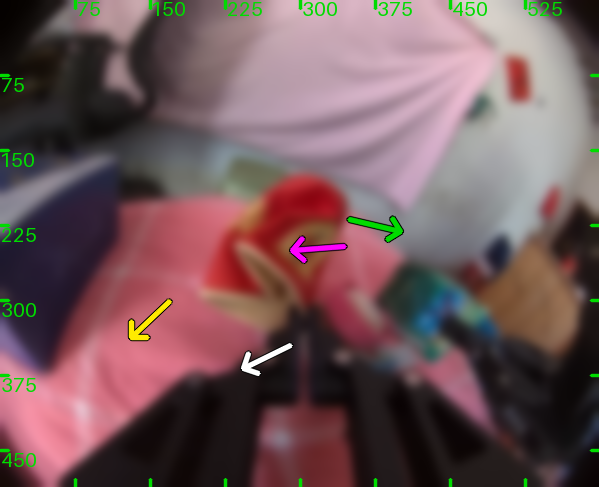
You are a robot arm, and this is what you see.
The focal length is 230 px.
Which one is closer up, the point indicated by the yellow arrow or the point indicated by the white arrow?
The point indicated by the white arrow.
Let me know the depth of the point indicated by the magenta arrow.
11.7 cm.
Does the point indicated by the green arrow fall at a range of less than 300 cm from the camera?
Yes.
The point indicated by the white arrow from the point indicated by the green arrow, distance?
143.6 cm.
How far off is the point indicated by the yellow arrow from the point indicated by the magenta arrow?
10.4 cm.
